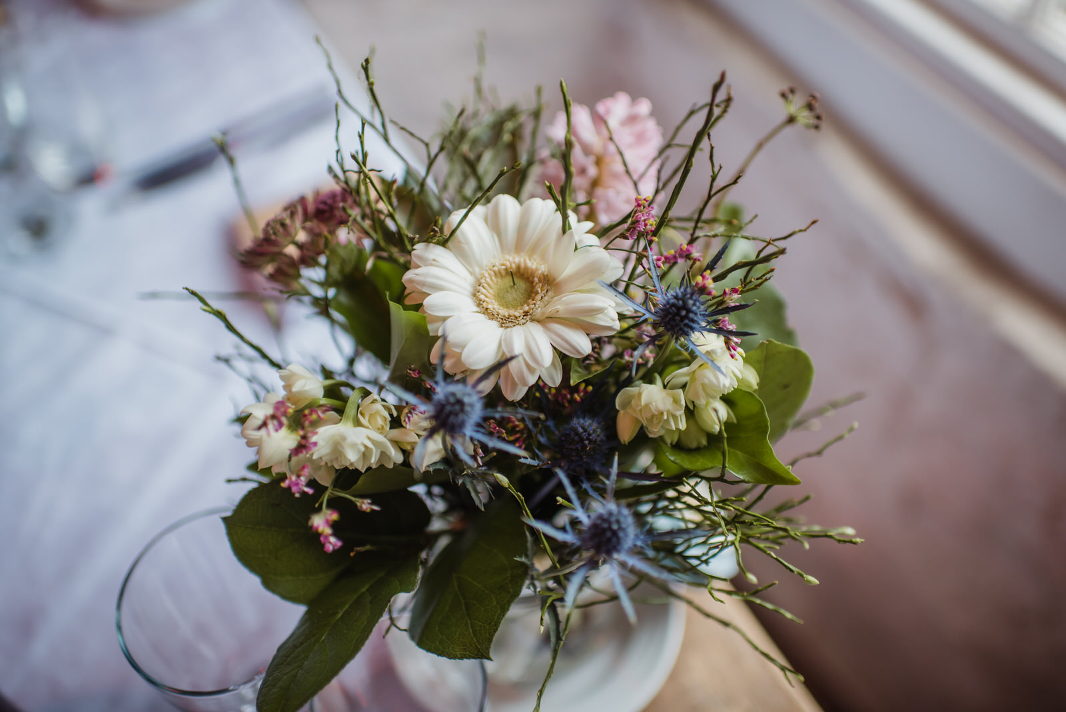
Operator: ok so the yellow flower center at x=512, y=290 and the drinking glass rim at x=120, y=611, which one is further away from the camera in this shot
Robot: drinking glass rim
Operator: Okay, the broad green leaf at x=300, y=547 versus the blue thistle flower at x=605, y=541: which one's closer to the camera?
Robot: blue thistle flower
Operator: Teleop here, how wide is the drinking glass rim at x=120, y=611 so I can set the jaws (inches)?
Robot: 3.1
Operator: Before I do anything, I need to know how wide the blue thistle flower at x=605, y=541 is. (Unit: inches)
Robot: 2.1
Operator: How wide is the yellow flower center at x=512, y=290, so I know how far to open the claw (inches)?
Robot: 1.2
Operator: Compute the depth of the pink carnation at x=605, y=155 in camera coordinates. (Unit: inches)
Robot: 16.1
